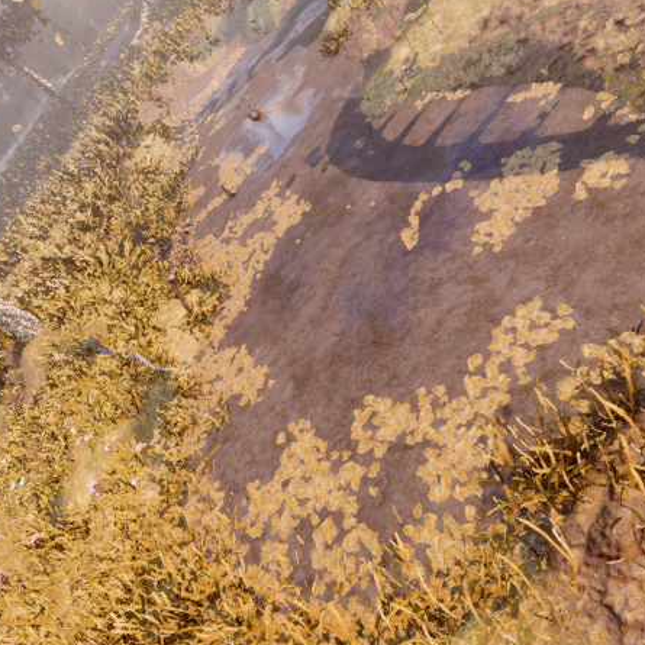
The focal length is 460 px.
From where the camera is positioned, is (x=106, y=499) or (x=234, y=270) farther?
(x=234, y=270)

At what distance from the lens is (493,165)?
21.5ft

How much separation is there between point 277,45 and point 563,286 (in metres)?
18.8

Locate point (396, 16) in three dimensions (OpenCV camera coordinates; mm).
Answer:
(1895, -7845, 11615)

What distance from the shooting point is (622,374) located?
160 inches

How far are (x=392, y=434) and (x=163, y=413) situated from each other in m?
4.74

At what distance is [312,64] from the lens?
1467cm

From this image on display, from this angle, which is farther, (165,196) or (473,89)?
(165,196)

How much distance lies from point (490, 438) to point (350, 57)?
11825mm

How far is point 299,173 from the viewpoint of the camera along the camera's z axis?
428 inches

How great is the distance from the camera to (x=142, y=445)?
26.6 ft

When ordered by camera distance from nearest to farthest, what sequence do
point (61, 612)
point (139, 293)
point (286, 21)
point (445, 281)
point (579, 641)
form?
point (579, 641) → point (445, 281) → point (61, 612) → point (139, 293) → point (286, 21)

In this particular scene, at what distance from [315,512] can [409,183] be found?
208 inches

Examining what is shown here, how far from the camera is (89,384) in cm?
1051

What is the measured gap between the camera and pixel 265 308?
340 inches

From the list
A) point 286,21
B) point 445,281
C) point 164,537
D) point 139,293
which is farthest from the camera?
point 286,21

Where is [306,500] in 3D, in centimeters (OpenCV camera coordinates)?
(-19, 214, 567)

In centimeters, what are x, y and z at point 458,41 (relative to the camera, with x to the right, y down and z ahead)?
(255, -528, 850)

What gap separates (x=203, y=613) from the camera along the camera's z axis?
562 centimetres

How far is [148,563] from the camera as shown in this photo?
648 cm

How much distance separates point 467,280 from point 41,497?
30.5ft

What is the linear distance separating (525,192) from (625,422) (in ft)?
10.7

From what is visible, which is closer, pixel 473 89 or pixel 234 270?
pixel 473 89
